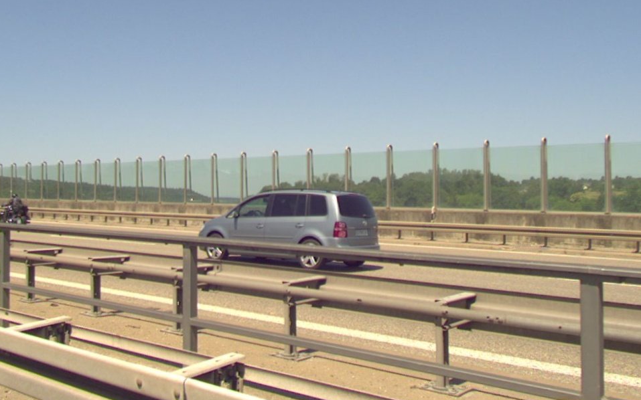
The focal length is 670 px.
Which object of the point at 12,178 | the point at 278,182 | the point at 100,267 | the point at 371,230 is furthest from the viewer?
the point at 12,178

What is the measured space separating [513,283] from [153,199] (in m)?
26.3

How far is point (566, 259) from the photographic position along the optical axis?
1988 centimetres

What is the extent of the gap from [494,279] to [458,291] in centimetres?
240

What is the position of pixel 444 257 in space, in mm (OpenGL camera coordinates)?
(2090, -946, -11805)

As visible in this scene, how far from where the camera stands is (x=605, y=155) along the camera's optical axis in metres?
22.5

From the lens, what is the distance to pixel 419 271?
12154 millimetres

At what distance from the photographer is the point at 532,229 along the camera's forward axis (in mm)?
22395

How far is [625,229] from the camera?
22.0 meters

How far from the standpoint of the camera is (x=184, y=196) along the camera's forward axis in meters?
34.0

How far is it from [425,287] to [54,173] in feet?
116

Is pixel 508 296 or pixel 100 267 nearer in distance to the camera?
pixel 100 267

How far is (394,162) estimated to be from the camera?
26913 millimetres

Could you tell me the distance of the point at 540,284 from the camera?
1278 cm

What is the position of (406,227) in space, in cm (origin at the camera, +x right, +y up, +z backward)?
(152, -46, -1226)

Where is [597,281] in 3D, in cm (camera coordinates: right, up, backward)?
(534, -152, -1371)

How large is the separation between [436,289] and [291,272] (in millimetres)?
3376

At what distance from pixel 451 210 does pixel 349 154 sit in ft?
55.5

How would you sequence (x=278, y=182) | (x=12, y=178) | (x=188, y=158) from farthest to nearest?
(x=12, y=178) → (x=188, y=158) → (x=278, y=182)

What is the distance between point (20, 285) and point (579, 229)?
18229 mm

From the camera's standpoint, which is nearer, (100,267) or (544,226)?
(100,267)

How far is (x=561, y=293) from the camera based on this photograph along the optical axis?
37.4ft
